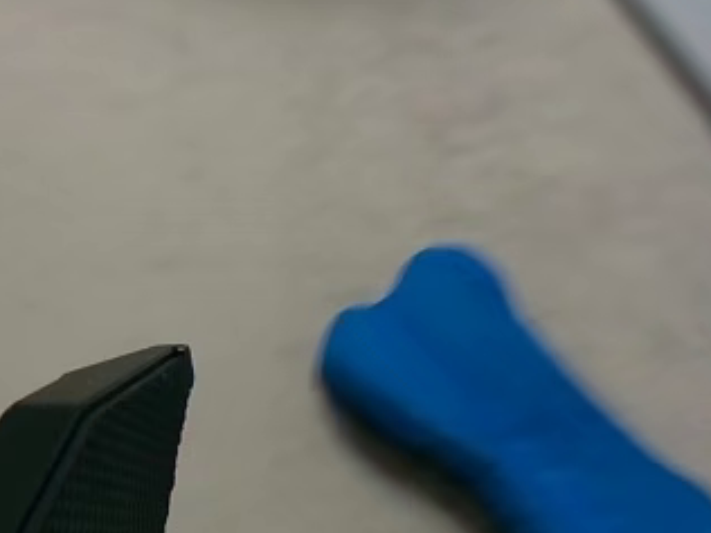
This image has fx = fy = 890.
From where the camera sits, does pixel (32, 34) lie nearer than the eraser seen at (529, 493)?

no

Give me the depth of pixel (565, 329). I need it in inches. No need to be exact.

7 inches

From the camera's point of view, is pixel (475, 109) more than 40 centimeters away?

no

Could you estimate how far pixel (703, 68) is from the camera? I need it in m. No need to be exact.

0.22 meters

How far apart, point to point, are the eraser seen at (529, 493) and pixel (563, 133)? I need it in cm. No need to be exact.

10 centimeters

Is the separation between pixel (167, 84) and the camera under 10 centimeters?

no

